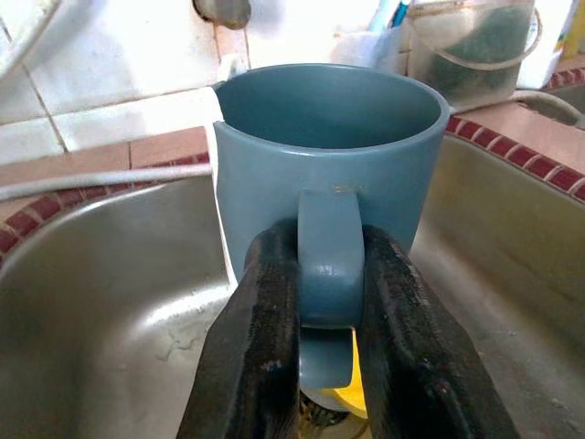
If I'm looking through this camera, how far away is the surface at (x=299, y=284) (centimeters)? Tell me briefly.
7.6cm or so.
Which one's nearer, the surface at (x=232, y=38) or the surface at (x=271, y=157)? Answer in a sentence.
It's the surface at (x=271, y=157).
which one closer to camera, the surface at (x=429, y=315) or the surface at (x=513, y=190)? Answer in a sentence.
Pretty sure it's the surface at (x=429, y=315).
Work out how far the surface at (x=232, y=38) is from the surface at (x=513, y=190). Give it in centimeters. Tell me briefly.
Around 29.1cm, point to point.
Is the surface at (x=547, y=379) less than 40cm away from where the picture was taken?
Yes.
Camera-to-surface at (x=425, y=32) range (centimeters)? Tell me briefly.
Approximately 33.7cm.
